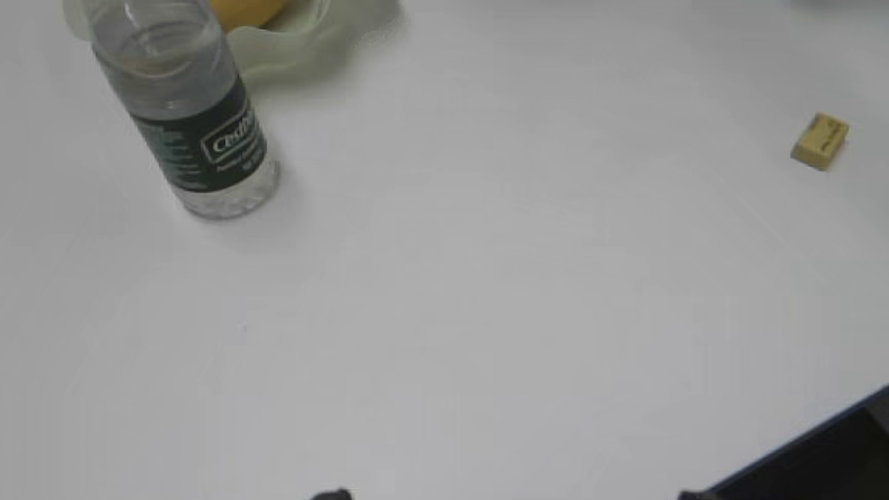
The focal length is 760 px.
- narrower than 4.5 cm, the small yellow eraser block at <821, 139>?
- yes
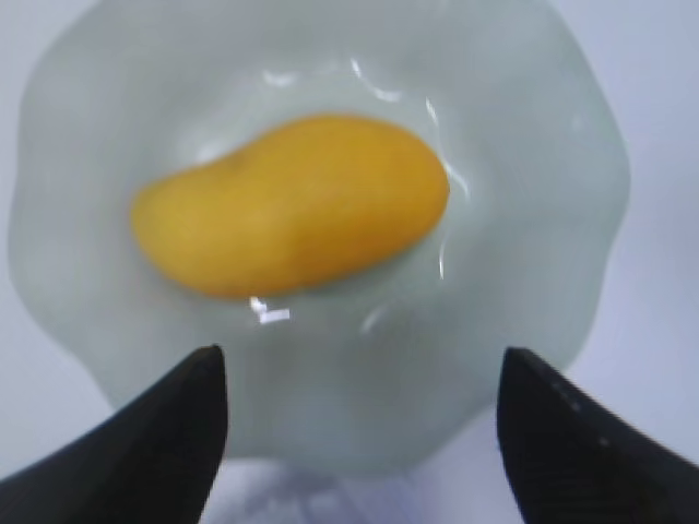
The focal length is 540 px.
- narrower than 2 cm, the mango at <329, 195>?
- no
